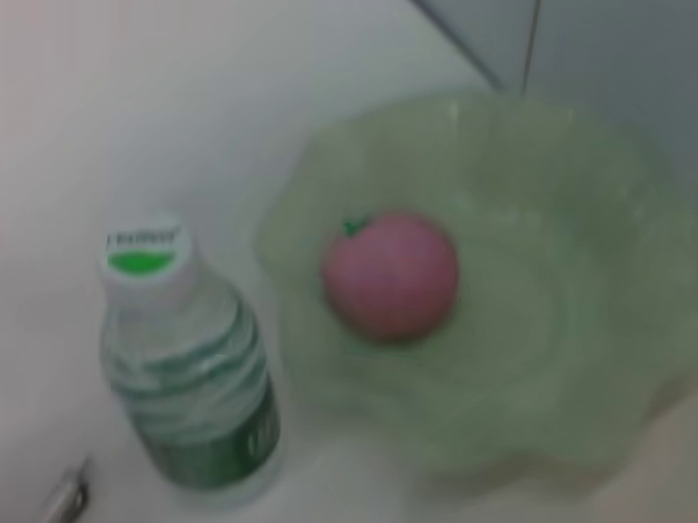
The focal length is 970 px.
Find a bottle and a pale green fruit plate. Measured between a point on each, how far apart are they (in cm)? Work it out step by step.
Bottle: pixel (185, 371), depth: about 34.8 cm
Pale green fruit plate: pixel (581, 315), depth: about 50.1 cm
Gap across the image: about 16.6 cm
Depth gap = 50.1 - 34.8 = 15.3 cm
Straight-line distance = sqrt(gap across the image^2 + depth gap^2) = sqrt(16.6^2 + 15.3^2) = 22.6 cm
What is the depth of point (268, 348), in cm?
49.1
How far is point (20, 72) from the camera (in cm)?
59.3
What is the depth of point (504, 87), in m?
0.589
